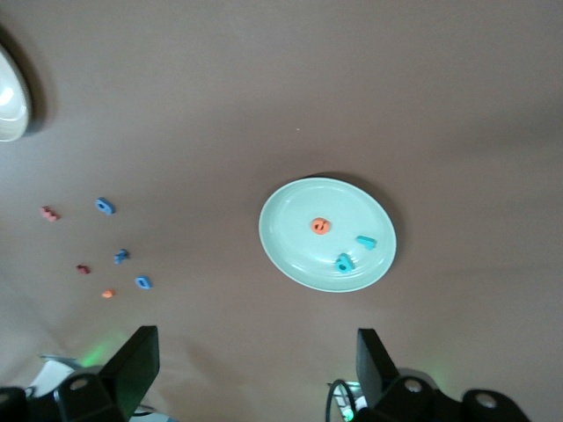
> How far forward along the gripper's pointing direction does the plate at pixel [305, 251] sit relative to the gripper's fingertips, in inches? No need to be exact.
15
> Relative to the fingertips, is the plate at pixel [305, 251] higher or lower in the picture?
higher
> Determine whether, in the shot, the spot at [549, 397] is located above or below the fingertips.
below
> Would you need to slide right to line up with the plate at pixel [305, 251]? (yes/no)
yes
